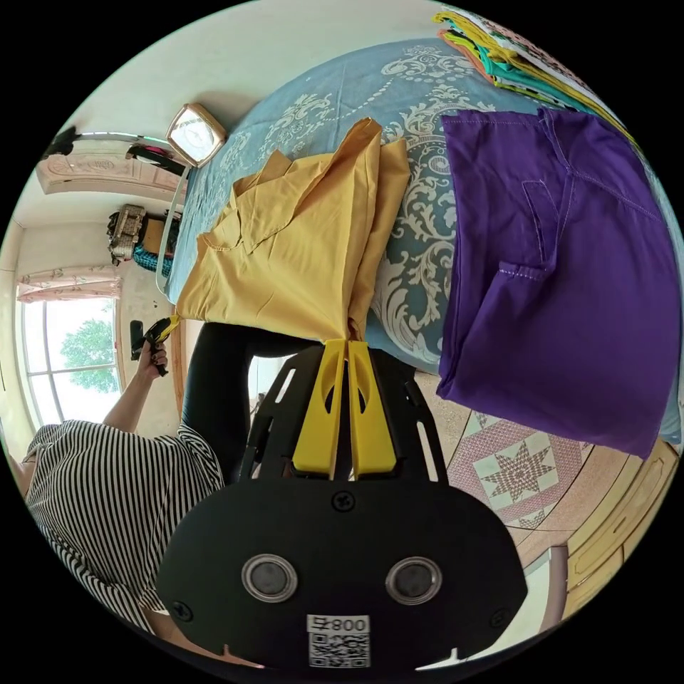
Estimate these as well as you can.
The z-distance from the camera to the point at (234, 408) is 0.482 m.
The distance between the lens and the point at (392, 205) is 0.208 m.
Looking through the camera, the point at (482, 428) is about 0.665 m away.
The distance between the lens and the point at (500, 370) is 0.151 m.
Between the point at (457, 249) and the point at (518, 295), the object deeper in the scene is the point at (457, 249).
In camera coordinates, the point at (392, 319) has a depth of 0.235 m.
